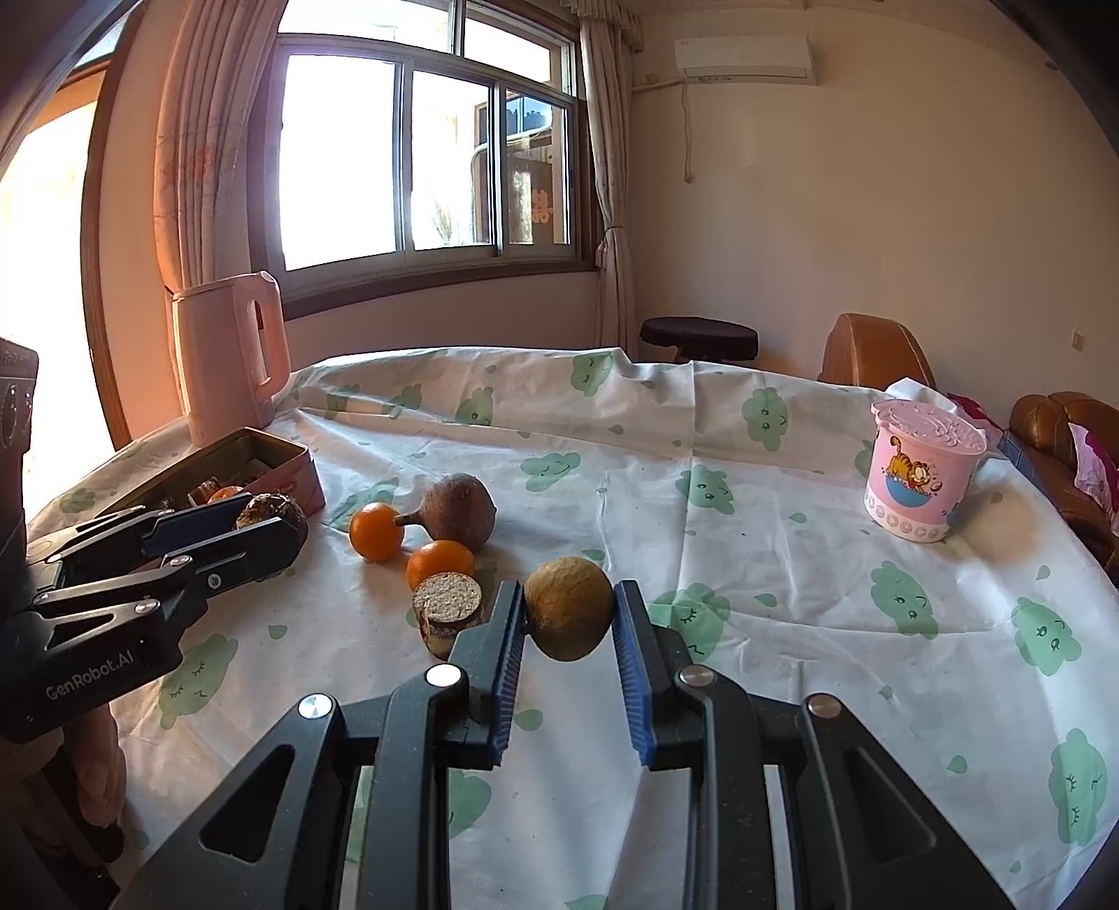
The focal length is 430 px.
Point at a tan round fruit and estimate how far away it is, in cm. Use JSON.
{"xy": [568, 595], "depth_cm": 10.6}
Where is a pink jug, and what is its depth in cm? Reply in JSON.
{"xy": [231, 380], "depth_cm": 41.4}
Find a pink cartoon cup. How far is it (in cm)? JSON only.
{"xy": [927, 450], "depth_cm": 21.2}
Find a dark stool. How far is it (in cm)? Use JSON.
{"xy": [697, 339], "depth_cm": 185.3}
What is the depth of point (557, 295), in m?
2.019
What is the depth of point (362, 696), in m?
0.162
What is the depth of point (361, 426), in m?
0.429
